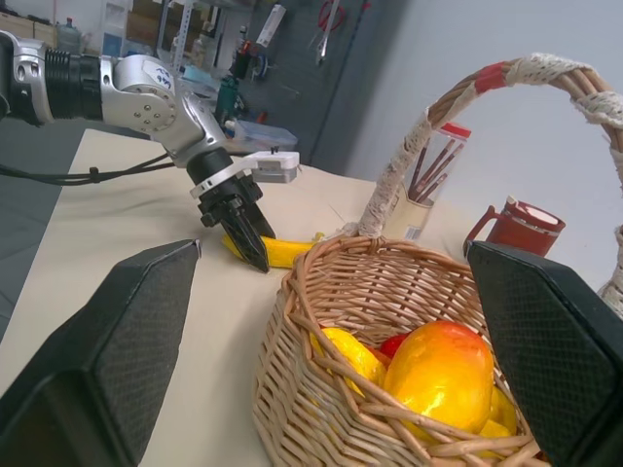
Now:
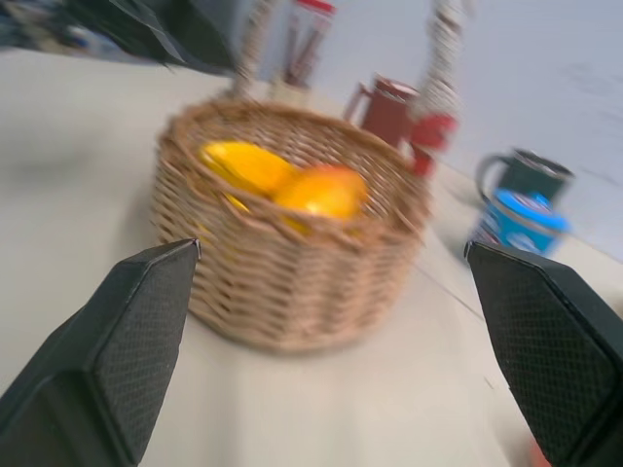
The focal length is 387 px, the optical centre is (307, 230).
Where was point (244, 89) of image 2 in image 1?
[372, 227]
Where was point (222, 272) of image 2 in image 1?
[322, 452]
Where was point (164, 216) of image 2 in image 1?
[272, 364]
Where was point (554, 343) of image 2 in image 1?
on the gripper
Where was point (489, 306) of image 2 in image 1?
on the gripper
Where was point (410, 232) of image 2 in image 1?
hidden
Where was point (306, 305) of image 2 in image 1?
out of view
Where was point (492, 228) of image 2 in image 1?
out of view
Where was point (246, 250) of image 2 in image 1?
[355, 443]
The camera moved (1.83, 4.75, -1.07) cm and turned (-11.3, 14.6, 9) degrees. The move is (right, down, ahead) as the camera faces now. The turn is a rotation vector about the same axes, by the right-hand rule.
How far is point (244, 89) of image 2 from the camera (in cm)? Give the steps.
In image 1: (372, 227)
Lens distortion: small
With the camera's turn undone = (372, 227) rotated by (11.3, -14.6, -9) degrees = (266, 147)
Disparity in y = 147 - 89 = 58 px
Pixels from centre = 147 - 230 = -83 px
Depth = (focal length * move down - pixels from centre * move ahead) / disparity = (387 * 4.75 - (-83) * (-1.07)) / 58 = (1838.25 - 88.81) / 58 = 1749.44 / 58 = 30.2 cm
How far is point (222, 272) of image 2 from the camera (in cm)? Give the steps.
In image 1: (322, 452)
Lens distortion: small
With the camera's turn undone = (322, 452) rotated by (11.3, -14.6, -9) degrees = (252, 365)
Disparity in y = 365 - 272 = 93 px
Pixels from centre = 365 - 230 = 135 px
Depth = (focal length * move down - pixels from centre * move ahead) / disparity = (387 * 4.75 - 135 * (-1.07)) / 93 = (1838.25 - (-144.45)) / 93 = 1982.7 / 93 = 21.3 cm
